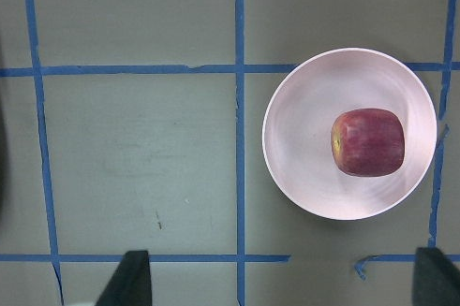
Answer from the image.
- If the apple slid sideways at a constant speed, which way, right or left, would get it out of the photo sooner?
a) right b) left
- a)
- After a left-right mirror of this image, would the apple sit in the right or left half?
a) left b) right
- a)
